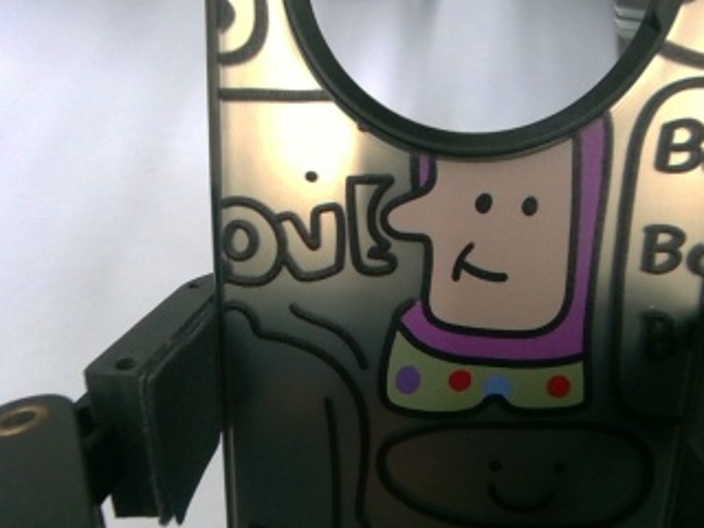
### What depth does the camera see the spot located at (476, 273) at? Answer in millimetres.
around 68 mm

### closer one? the spot at (166, 361) / the spot at (117, 276)
the spot at (166, 361)

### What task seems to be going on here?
It isn't clear from this one photo, but a dark gripper part is right beside a panel decorated with cartoon drawings.

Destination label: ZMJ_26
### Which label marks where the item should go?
The item should go to the place labelled ZMJ_26.

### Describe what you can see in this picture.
A shiny panel with a dark-rimmed opening carries cartoon drawings and lettering, including a smiling face in a purple hood, with a dark gripper part to its left and a pale background behind.

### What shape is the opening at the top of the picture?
The opening looks round.

